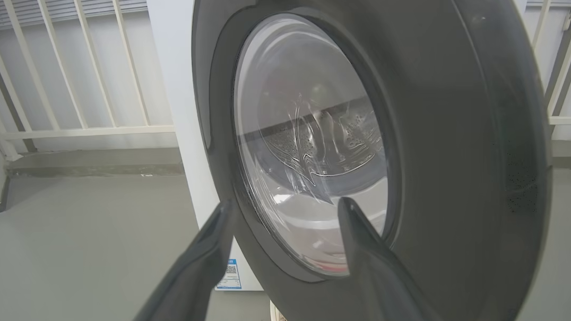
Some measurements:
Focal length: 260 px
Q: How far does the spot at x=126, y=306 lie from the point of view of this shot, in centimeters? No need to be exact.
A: Roughly 59 cm
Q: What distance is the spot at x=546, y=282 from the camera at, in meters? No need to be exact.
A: Roughly 0.68 m
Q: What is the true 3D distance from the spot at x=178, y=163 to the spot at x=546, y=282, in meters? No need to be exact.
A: Roughly 1.44 m
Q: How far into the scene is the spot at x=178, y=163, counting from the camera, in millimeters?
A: Roughly 1261 mm
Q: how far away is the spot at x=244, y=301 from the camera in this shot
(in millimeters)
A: Roughly 617 mm
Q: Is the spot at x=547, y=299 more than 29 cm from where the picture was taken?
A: Yep
